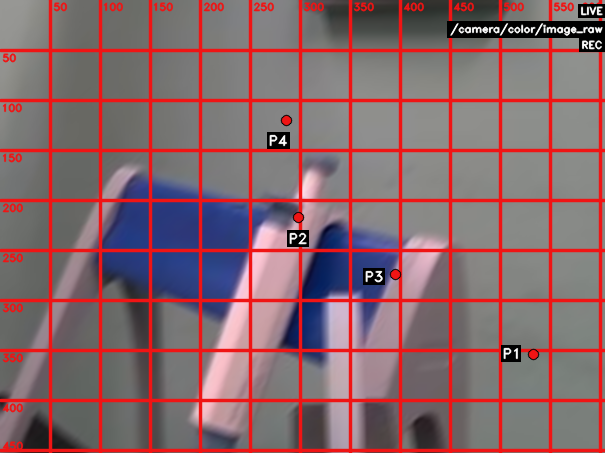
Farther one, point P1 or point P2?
point P1
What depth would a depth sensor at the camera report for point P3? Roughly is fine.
37 centimetres
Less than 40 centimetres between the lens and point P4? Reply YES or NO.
NO
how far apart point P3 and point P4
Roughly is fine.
63 centimetres
